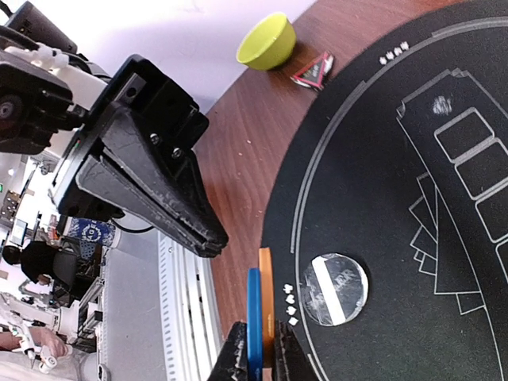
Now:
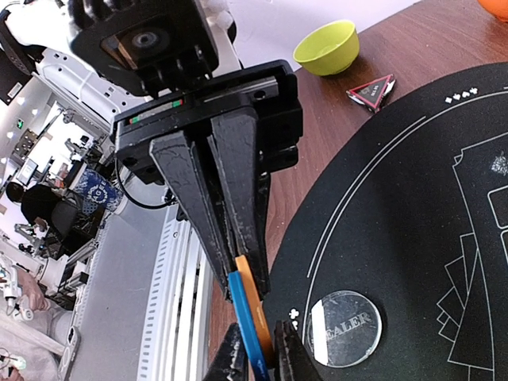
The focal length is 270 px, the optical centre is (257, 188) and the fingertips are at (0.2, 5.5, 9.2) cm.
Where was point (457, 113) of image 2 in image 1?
[393, 69]
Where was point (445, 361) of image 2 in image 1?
[433, 294]
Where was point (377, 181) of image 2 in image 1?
[333, 151]
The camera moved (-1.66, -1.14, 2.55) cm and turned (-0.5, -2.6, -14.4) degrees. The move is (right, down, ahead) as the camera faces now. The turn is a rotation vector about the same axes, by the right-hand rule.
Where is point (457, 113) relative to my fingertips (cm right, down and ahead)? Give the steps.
Same point in image 1: (393, 69)
Lens distortion: too large to triangulate
Estimated depth ≈ 21.1 cm
Right of the camera ≈ 20.0 cm
Down from the camera ≈ -7.5 cm
Offset = (right, down, depth) - fingertips = (20.0, -7.5, 21.1) - (0.2, 5.5, 9.2) = (19.8, -13.0, 11.9) cm
Between the fingers? no
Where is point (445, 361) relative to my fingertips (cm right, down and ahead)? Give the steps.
Same point in image 1: (433, 294)
Lens distortion: too large to triangulate
Estimated depth ≈ 12.2 cm
Right of the camera ≈ 12.5 cm
Down from the camera ≈ 11.5 cm
Offset = (right, down, depth) - fingertips = (12.5, 11.5, 12.2) - (0.2, 5.5, 9.2) = (12.3, 6.0, 3.0) cm
Between the fingers? no
